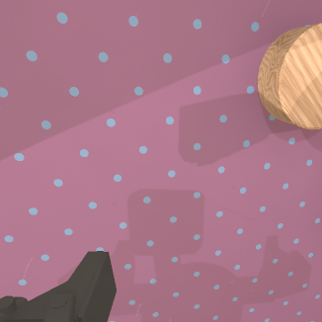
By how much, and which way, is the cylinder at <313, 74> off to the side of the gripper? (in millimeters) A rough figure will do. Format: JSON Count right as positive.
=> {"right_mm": 46}
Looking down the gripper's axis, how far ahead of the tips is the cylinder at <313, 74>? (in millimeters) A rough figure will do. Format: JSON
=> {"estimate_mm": 67}
